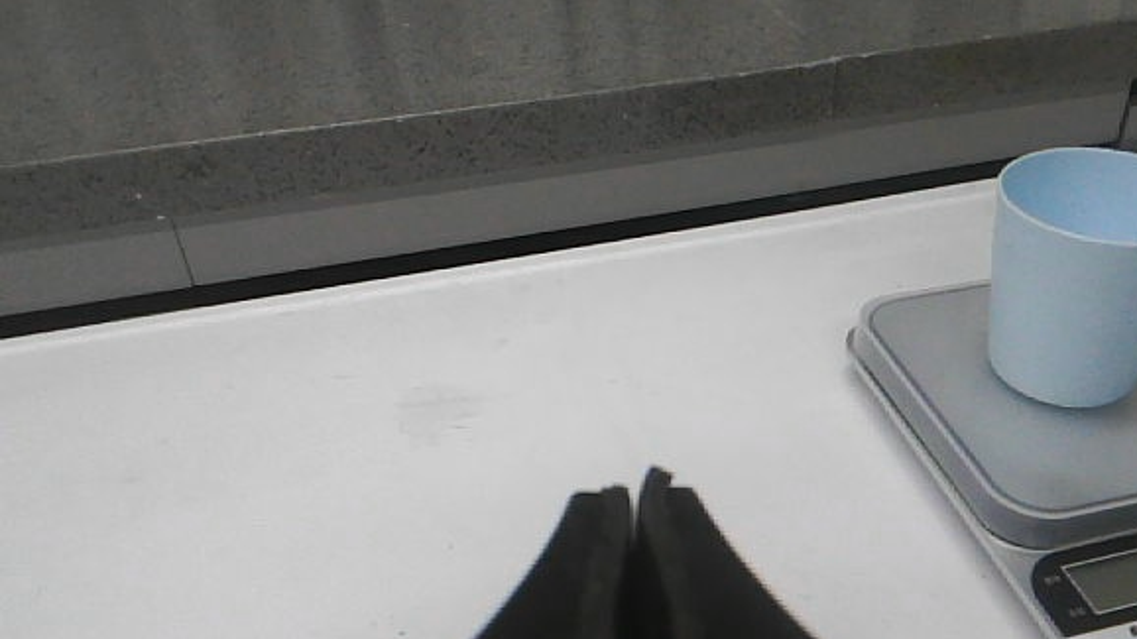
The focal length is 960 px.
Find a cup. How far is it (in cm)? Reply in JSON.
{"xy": [1077, 352], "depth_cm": 37.0}
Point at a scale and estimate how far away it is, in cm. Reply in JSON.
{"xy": [1116, 512], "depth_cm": 35.0}
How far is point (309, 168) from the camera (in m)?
0.511
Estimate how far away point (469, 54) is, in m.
0.589
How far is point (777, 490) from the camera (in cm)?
40.6
